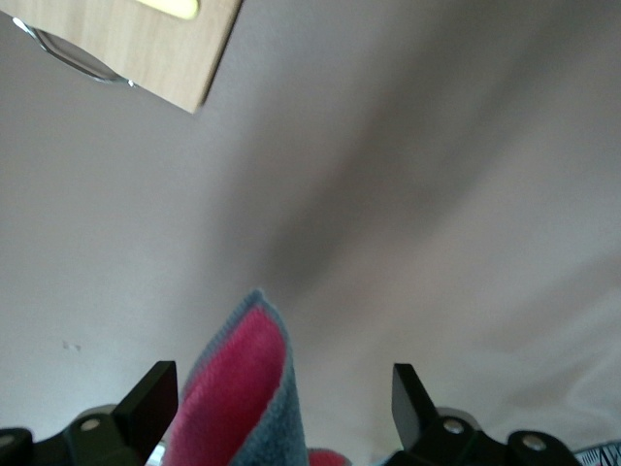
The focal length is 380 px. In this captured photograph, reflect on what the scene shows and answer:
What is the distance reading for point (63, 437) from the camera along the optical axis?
105 millimetres

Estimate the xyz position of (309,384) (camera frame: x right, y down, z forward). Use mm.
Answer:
(-7, 251, 625)

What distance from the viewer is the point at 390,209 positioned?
424 mm

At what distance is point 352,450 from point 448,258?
0.501 meters

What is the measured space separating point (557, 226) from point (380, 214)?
197 millimetres

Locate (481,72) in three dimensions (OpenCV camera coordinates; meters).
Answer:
(0.152, -0.146, 0.336)

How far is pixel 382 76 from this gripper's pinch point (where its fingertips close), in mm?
285

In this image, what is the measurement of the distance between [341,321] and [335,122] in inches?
11.18

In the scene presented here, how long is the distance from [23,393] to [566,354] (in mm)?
957

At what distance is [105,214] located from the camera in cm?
46.0

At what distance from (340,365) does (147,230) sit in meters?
0.348

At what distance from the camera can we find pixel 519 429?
0.648 m

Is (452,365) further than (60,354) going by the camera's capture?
No

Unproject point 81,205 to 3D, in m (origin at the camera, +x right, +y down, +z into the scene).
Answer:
(-0.282, -0.036, 0.456)

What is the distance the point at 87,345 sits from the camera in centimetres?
61.8

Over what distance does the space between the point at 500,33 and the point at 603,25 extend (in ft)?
0.263

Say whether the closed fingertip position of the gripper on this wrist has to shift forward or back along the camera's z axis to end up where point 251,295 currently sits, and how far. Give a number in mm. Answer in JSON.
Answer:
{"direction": "forward", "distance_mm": 44}

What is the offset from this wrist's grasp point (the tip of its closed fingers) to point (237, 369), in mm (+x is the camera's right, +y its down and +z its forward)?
(-22, -1, 0)

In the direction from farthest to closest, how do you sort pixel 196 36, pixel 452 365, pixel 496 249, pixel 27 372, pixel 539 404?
pixel 27 372, pixel 539 404, pixel 452 365, pixel 496 249, pixel 196 36

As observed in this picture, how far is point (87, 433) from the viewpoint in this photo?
0.101 m

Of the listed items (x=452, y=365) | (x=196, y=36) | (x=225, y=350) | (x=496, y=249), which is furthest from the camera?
(x=452, y=365)

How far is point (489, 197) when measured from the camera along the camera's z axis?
40.4 centimetres

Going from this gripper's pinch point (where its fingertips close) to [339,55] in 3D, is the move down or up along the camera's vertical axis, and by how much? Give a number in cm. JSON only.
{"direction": "up", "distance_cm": 22.2}

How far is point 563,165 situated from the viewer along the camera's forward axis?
37.7 cm

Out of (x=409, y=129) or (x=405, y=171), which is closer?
(x=409, y=129)

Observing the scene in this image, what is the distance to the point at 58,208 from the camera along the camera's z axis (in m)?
0.461

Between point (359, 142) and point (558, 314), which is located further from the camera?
point (558, 314)
